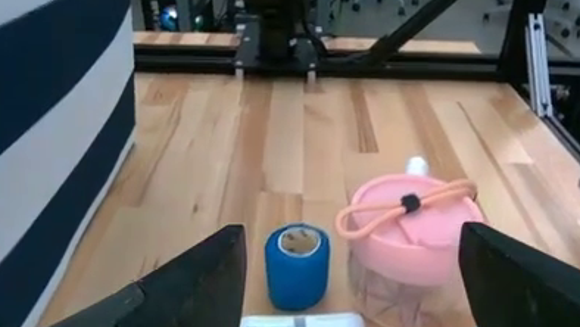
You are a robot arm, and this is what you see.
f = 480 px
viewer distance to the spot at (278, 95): 706mm
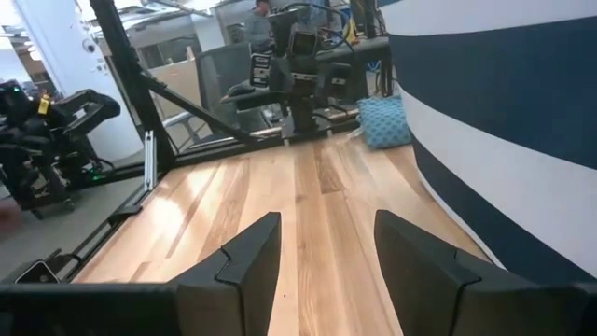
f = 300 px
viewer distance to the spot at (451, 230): 341mm
